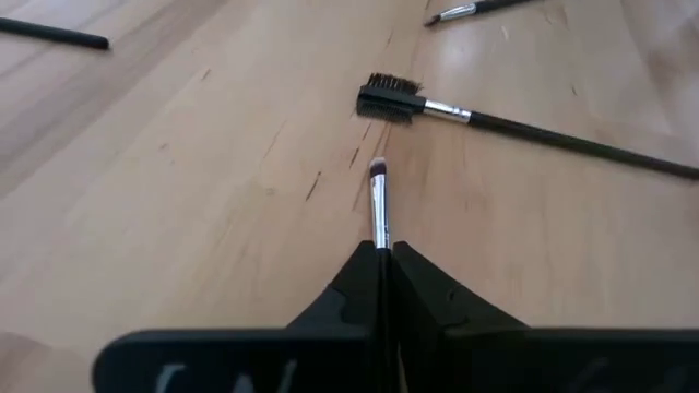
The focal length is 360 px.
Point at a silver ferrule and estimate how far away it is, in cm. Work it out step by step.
Position in the image: (440, 109)
Endpoints: (425, 106), (470, 117)
Apparent span = √((470 − 425)² + (117 − 106)²) = 46 px
Physical span ≈ 2.0 cm
Depth = focal length × physical span / apparent span = 360 × 2.0 / 46 = 15.7 cm
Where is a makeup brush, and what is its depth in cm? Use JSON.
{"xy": [389, 102], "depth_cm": 15.8}
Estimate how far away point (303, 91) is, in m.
0.161
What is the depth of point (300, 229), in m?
0.119
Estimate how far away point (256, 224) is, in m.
0.118
